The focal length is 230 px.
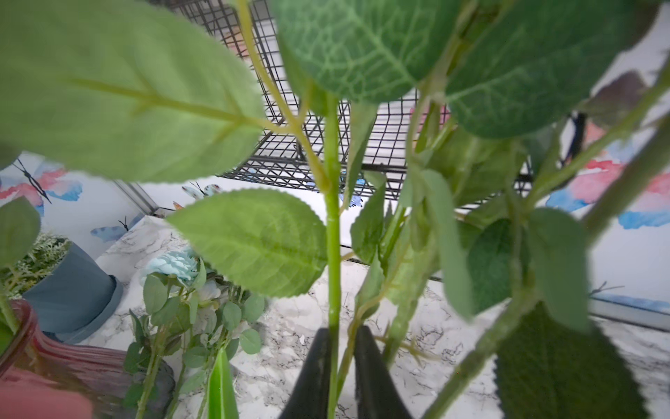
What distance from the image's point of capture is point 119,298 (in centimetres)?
47.9

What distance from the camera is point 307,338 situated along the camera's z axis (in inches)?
14.44

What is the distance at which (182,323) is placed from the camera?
0.365 m

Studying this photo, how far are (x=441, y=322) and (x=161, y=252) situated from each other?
60.7 centimetres

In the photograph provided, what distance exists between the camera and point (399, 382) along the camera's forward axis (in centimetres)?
30.9

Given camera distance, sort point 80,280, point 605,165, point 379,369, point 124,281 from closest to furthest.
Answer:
point 379,369, point 605,165, point 80,280, point 124,281

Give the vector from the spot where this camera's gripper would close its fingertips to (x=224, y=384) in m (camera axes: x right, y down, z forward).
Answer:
(-0.072, 0.054, 0.053)

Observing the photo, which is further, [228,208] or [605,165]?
[605,165]

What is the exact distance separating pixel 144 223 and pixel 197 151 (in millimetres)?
761

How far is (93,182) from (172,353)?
51.2 centimetres

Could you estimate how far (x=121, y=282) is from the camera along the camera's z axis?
51.3cm

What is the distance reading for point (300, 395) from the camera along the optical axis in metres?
0.063

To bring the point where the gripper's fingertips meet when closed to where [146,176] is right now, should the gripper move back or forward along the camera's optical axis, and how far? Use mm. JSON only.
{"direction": "back", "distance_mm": 39}

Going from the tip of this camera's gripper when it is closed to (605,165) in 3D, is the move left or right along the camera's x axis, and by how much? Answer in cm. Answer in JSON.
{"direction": "right", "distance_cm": 26.6}

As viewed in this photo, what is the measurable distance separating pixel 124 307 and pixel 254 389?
0.339 m

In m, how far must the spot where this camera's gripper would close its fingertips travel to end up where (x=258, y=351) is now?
0.330

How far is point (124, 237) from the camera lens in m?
0.615

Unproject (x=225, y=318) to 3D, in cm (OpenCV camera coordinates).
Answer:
(-17.9, 16.6, 37.7)

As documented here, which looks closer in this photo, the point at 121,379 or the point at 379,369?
the point at 379,369

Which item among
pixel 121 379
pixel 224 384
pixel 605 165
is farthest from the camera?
pixel 121 379

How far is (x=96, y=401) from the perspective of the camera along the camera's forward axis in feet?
0.857

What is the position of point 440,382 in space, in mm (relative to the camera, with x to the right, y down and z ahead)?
(133, 209, 301)

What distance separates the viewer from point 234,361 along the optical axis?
0.362 metres

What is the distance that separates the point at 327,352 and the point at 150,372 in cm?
36.0

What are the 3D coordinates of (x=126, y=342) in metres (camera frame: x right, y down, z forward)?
(-0.375, 0.223, 0.416)

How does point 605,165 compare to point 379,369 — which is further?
point 605,165

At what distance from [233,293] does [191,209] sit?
1.301 ft
